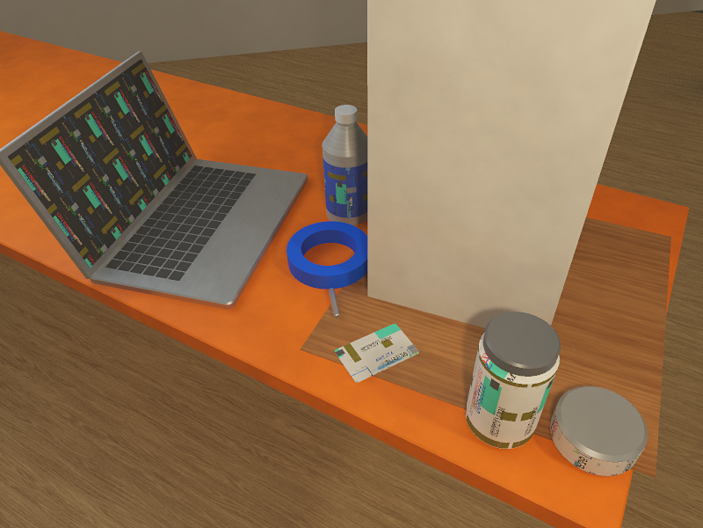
[request] From where this photo was taken, how far away is point column 533, row 428? No need to be exact. Say it as you would aloud.
[reply] Fifty-five centimetres
[request] If you stretched a string from point column 533, row 428 straight to the bottle at column 345, row 168, how long would it be? No need to be exact. Say it as you would aloud.
[reply] Forty-one centimetres
[request] Checking: how far is the laptop at column 147, row 194 from point column 375, row 213? No need to be exact. Say it as you would aloud.
[reply] Forty-one centimetres
